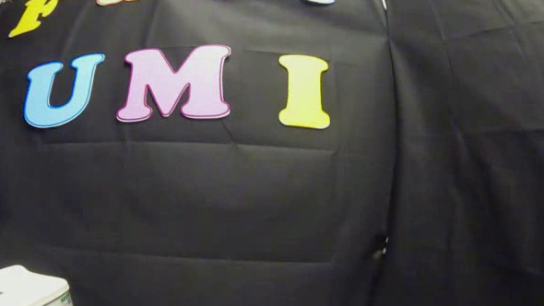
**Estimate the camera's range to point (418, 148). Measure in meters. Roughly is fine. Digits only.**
0.92

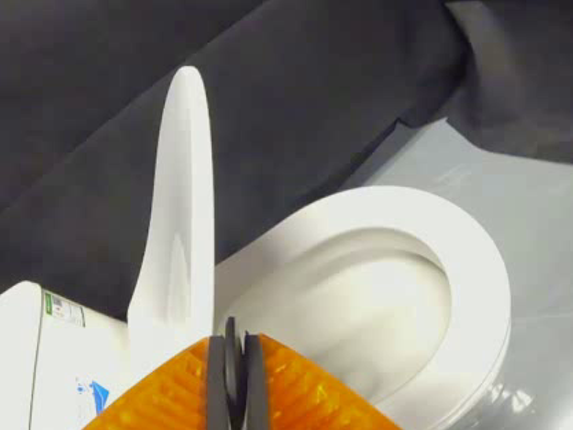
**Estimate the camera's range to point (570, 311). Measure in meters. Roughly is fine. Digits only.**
0.67

